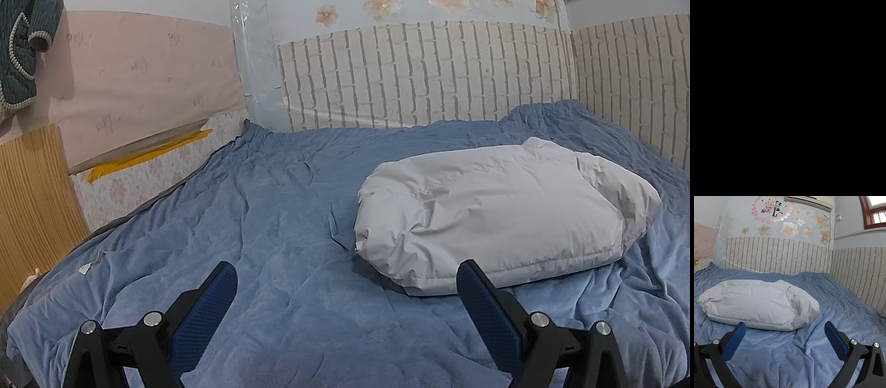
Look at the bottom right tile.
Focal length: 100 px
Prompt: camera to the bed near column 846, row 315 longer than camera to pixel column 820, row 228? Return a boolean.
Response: false

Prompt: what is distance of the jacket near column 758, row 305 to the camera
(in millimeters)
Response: 331 millimeters

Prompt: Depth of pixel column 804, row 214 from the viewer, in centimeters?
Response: 126.6 centimeters

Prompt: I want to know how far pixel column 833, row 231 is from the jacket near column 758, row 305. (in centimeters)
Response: 191.5 centimeters

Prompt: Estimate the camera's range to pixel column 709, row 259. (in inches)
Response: 42.9 inches

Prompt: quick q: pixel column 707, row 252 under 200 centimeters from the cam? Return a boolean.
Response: true

